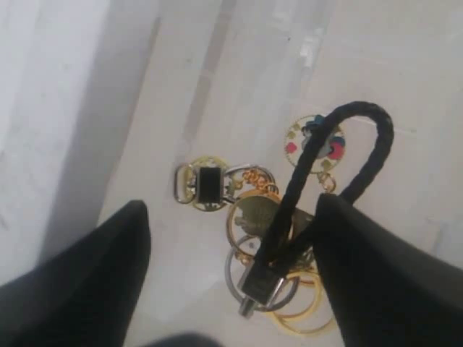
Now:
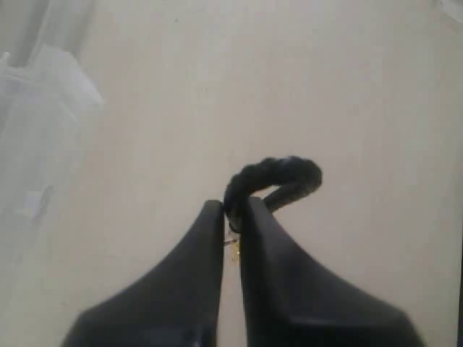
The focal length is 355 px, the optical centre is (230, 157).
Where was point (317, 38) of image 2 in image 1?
out of view
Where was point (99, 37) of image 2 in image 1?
out of view
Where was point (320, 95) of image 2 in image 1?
out of view
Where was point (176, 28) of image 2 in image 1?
out of view
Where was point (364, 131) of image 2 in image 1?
out of view
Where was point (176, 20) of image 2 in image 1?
out of view
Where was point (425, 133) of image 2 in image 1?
out of view
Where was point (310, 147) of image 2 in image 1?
out of view
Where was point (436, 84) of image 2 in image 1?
out of view
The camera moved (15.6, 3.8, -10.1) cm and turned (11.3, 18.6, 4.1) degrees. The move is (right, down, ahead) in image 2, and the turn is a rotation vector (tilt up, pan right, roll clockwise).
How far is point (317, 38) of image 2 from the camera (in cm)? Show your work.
In image 1: out of view, so can't triangulate
Estimated depth: about 43.7 cm
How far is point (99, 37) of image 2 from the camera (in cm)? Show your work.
In image 1: out of view, so can't triangulate
Estimated depth: about 44.8 cm
